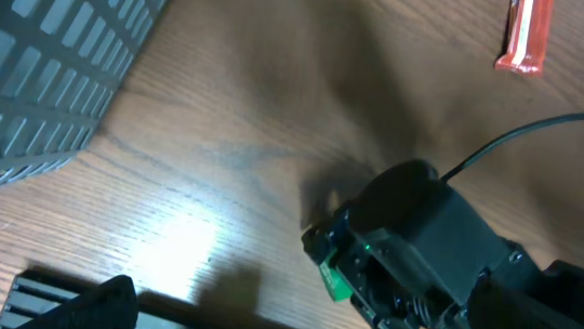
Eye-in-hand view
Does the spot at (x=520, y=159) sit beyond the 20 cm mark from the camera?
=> Yes
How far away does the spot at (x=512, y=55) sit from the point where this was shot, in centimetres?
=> 40.2 cm
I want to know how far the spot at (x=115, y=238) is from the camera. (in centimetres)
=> 35.7 cm
